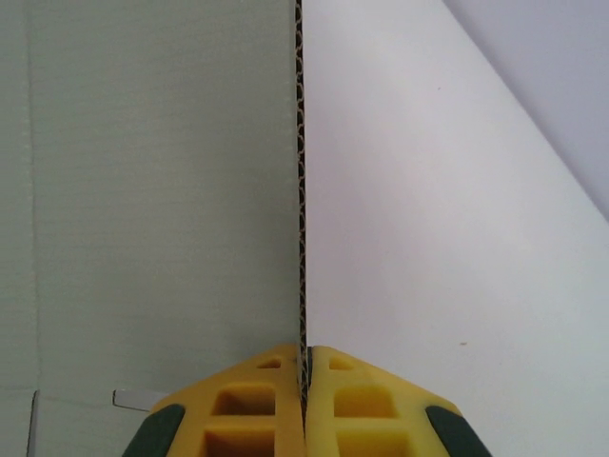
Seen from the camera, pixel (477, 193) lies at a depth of 31.4cm.
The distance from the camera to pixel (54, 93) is 14.0cm.
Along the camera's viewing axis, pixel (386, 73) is 31.4cm out.
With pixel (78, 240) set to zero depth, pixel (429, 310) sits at 11.5cm.
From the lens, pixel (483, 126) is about 35.3cm away.
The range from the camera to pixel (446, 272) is 26.8cm.
